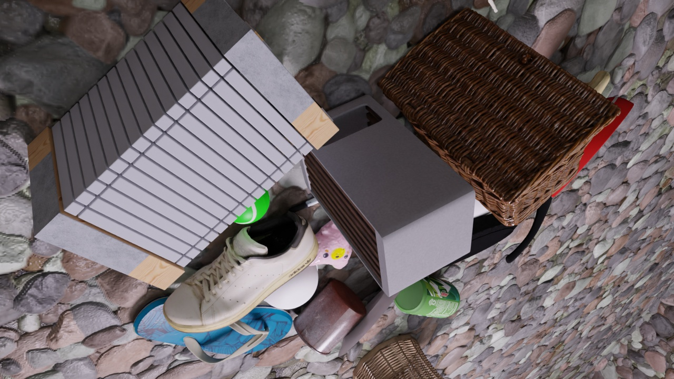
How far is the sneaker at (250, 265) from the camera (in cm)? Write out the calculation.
Edges: (172, 327), (307, 222)
Actual size across the line of sight ≈ 24.0 cm
Apparent size = √((307 − 172)² + (327 − 222)²) = 171 px
Focal length ≈ 480 px
Depth = focal length × actual size / apparent size = 480 × 24.0 / 171 = 67.4 cm
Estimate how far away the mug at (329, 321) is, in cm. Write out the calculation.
Edges: (353, 291), (305, 343)
Actual size across the line of sight ≈ 13.1 cm
Apparent size = √((353 − 305)² + (343 − 291)²) = 71 px
Depth = focal length × actual size / apparent size = 480 × 13.1 / 71 = 88.6 cm
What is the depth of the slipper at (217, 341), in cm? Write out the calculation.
Edges: (133, 324), (284, 337)
Actual size across the line of sight ≈ 24.5 cm
Apparent size = √((284 − 133)² + (337 − 324)²) = 152 px
Depth = focal length × actual size / apparent size = 480 × 24.5 / 152 = 77.4 cm
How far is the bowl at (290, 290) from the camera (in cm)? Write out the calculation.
Edges: (267, 304), (317, 268)
Actual size across the line of sight ≈ 10.3 cm
Apparent size = √((317 − 267)² + (304 − 268)²) = 62 px
Depth = focal length × actual size / apparent size = 480 × 10.3 / 62 = 79.7 cm
